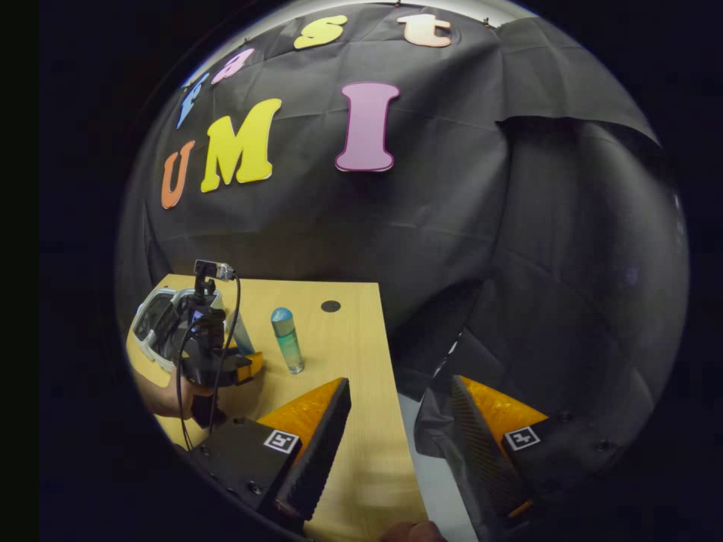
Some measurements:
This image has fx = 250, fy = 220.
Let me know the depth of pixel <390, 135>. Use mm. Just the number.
652

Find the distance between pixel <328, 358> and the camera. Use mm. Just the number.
506

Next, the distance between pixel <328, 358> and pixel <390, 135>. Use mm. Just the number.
715

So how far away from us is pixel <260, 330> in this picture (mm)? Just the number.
585

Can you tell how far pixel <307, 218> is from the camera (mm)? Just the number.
773

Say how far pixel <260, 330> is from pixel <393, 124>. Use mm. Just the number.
761

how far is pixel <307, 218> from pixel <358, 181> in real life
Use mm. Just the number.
205

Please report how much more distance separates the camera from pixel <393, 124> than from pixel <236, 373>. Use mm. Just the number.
334

